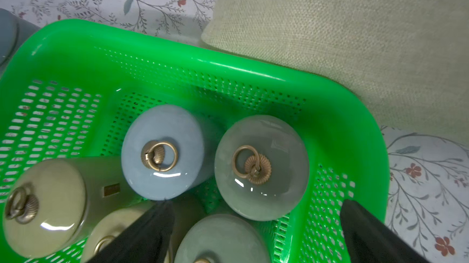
> Need the vertical delta between the gripper's pointing axis and the bright green basket at (87, 74) in tool coordinates. Answer in cm.
up by 1.7
> I want to know how far the bright green basket at (87, 74) is from the camera. Answer in cm. Leave out the unit.
24.5
> Is the beige canister at (65, 193) less than 8 centimeters from the gripper's fingertips?
No.
